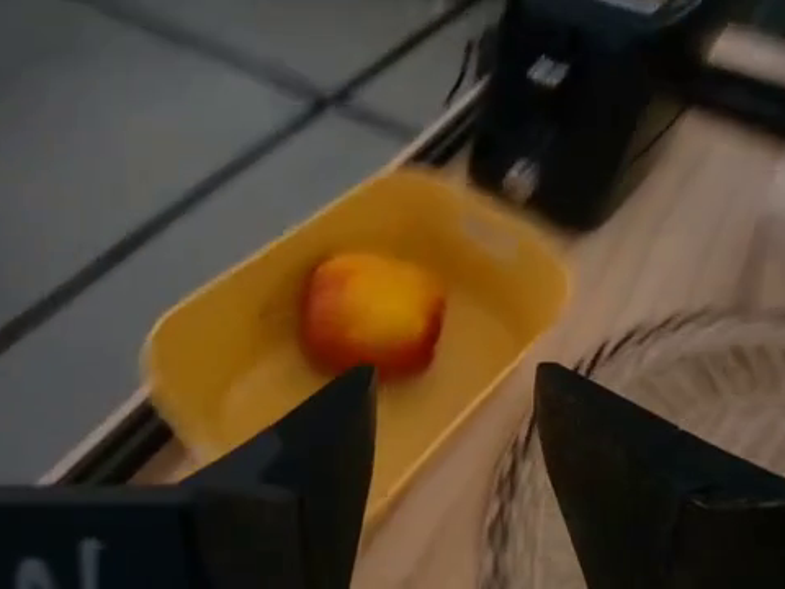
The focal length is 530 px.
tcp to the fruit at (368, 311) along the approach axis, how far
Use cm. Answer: About 17.0 centimetres.
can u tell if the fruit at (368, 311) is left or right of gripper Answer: Left.
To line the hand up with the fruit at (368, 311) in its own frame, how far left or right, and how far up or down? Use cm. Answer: Left 3.7 centimetres, down 4.8 centimetres.
